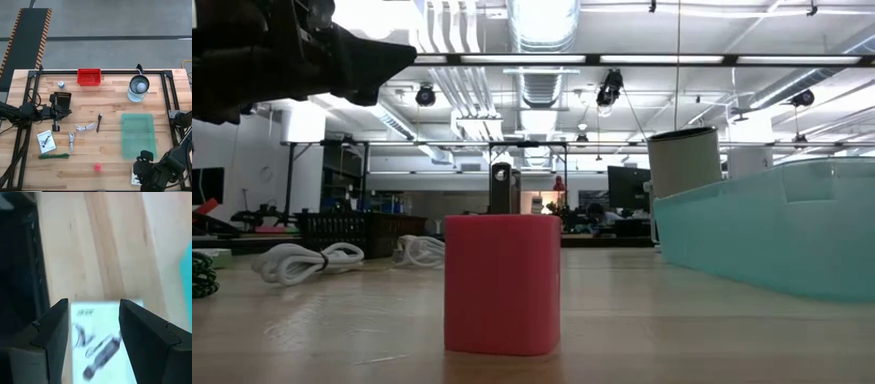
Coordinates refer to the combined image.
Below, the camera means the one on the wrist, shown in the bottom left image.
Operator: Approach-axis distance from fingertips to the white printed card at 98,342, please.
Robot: Roughly 92mm.
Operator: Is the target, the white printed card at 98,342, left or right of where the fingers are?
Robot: Right.
